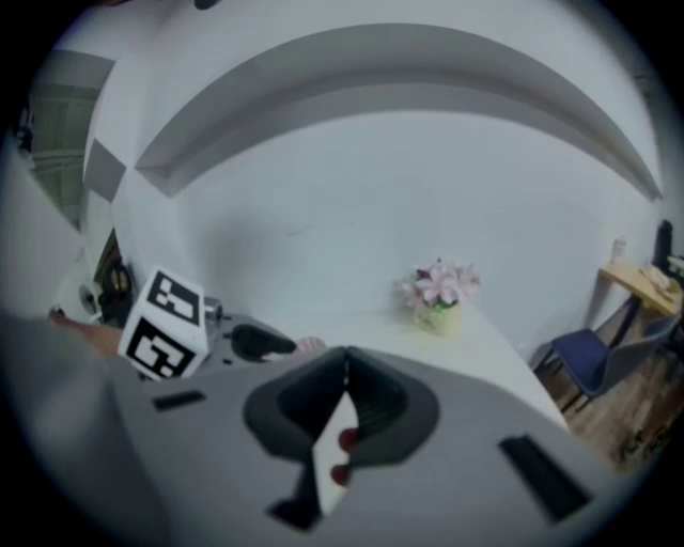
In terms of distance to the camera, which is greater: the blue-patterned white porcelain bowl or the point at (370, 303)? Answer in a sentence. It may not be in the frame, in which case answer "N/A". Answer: N/A
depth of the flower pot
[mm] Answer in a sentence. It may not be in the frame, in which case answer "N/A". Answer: Looking through the camera, the flower pot is about 293 mm away.
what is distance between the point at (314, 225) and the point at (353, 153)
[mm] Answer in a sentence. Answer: Measured in 3D, the distance from the point at (314, 225) to the point at (353, 153) is 230 mm.
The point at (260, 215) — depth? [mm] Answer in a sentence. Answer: The point at (260, 215) has a depth from the camera of 465 mm.
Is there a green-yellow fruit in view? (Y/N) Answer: N
